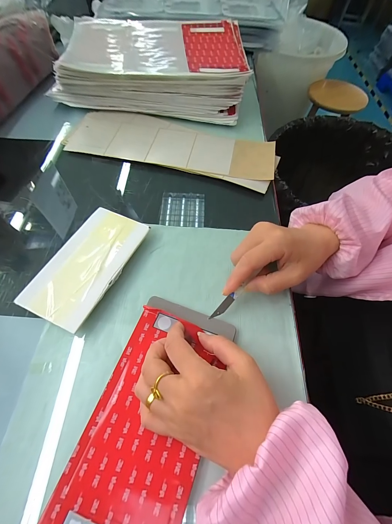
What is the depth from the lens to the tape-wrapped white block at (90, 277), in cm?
28.5
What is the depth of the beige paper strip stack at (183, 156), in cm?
39.4
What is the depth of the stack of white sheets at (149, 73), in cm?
45.8
